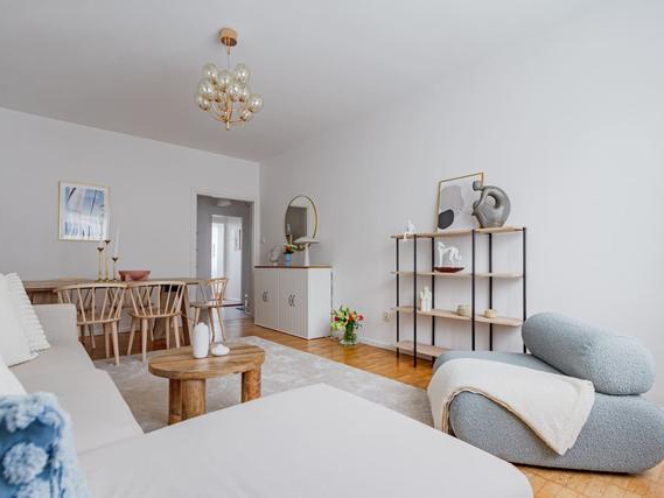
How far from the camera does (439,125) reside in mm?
3534

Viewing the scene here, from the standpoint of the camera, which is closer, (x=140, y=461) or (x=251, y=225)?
(x=140, y=461)

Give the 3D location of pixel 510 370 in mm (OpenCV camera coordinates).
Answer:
(919, 624, 1845)

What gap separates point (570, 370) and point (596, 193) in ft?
4.49

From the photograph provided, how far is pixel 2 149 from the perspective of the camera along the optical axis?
4.20m

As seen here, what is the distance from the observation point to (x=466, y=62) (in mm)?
3238

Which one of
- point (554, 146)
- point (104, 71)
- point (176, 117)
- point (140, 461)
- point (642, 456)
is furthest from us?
point (176, 117)

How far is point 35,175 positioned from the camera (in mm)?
4383

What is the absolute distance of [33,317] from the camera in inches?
83.6

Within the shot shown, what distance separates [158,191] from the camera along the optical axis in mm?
5263

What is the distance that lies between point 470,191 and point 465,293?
0.92 meters

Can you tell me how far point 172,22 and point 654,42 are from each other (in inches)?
129

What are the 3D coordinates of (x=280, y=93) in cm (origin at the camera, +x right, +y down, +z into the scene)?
(-54, -164, 383)

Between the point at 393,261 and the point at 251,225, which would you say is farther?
the point at 251,225

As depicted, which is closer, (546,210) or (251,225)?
(546,210)

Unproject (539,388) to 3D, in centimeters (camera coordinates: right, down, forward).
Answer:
(97, 65, 167)

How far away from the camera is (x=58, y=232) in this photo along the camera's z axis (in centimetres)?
454

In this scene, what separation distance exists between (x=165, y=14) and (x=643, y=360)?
355 centimetres

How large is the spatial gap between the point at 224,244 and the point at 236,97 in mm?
7254

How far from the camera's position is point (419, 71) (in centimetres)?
340

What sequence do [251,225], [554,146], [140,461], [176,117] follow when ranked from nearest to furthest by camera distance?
[140,461] < [554,146] < [176,117] < [251,225]

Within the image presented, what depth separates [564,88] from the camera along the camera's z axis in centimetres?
268

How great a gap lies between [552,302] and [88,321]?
3871 mm
